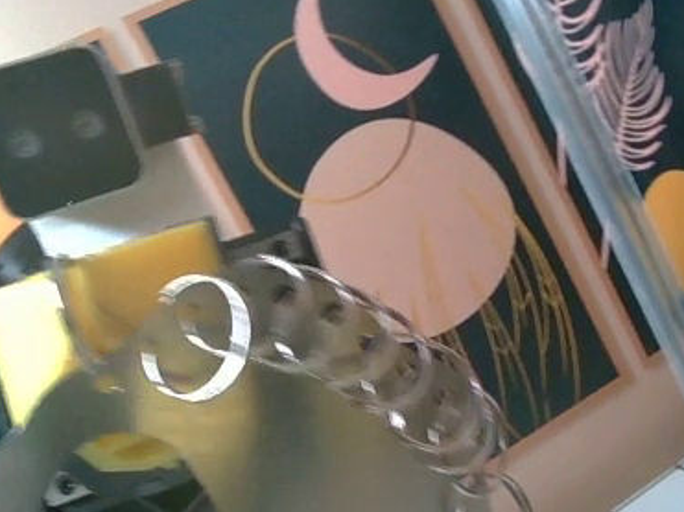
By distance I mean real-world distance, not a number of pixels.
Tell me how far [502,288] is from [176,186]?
0.667 meters

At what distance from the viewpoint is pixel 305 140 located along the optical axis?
0.816 meters

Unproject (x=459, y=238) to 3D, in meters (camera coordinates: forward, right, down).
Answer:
(0.844, 0.138, -0.020)

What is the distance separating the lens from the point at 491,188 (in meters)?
0.853

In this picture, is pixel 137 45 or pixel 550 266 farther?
pixel 550 266

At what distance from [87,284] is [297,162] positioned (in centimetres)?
68.5

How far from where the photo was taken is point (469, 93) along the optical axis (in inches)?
33.53

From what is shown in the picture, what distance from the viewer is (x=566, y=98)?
849mm

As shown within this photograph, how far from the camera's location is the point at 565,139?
86.4 centimetres

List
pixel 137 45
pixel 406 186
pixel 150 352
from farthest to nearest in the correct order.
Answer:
pixel 406 186
pixel 137 45
pixel 150 352

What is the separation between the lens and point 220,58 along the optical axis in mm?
801

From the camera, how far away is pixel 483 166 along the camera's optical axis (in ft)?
2.796

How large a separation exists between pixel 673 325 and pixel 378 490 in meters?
0.840

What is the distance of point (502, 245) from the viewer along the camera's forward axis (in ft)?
2.796

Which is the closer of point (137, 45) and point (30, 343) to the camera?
point (30, 343)

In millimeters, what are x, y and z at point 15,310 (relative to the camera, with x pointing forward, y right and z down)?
(148, -64, 11)

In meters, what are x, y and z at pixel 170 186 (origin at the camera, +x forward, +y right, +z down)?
(0.230, -0.052, -0.021)

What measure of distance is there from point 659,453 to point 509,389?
0.221 metres

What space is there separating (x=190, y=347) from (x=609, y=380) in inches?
32.59

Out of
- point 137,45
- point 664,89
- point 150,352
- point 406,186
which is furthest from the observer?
point 406,186

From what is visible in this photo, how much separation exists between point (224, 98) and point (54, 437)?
0.698m

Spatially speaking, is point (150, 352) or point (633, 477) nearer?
point (150, 352)

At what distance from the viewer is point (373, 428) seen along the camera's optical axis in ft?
0.420
